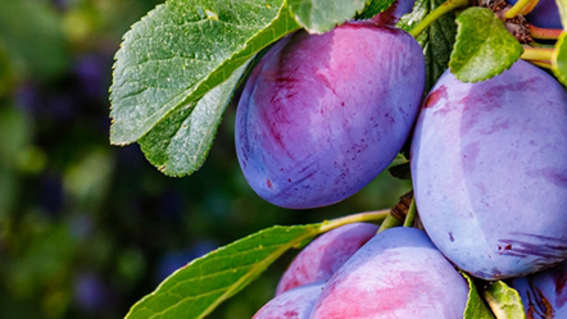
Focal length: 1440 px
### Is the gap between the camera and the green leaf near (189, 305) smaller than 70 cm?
Yes

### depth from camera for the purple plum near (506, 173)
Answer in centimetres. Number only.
29.6

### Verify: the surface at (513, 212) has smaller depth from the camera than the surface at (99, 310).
Yes

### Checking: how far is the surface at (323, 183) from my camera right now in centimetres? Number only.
32.0

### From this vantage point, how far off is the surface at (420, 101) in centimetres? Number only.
32.3

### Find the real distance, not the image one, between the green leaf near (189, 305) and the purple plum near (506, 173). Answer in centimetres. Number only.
8.8

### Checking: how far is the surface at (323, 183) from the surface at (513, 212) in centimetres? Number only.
4.5

